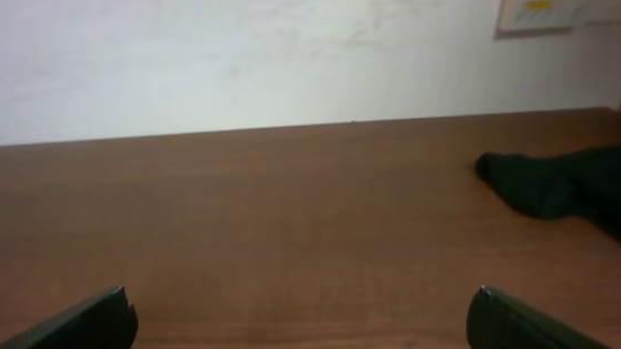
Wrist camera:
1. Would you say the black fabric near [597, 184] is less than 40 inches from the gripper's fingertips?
yes
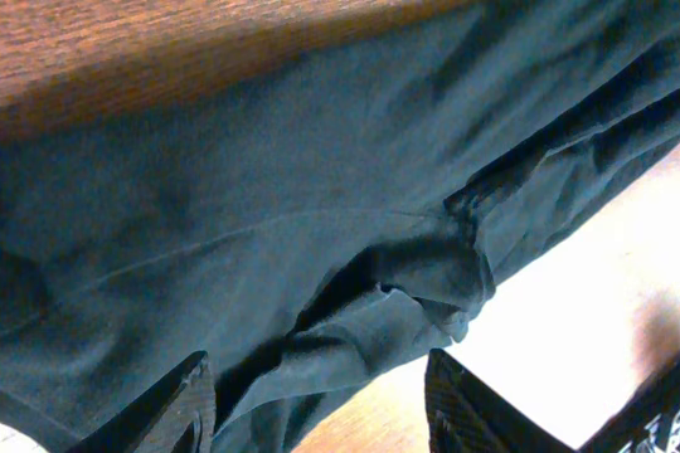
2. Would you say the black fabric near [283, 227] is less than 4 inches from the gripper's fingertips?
yes
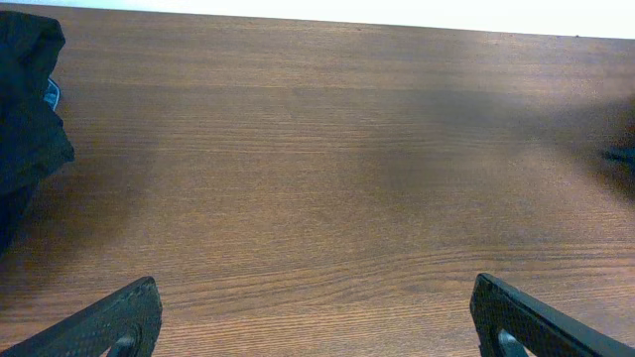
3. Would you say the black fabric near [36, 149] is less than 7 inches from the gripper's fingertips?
no
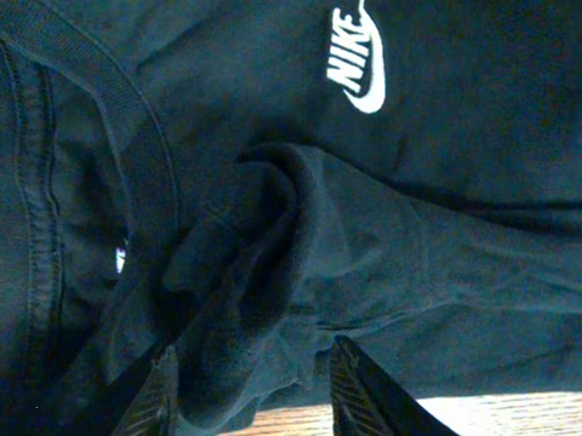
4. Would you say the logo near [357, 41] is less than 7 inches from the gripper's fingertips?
yes
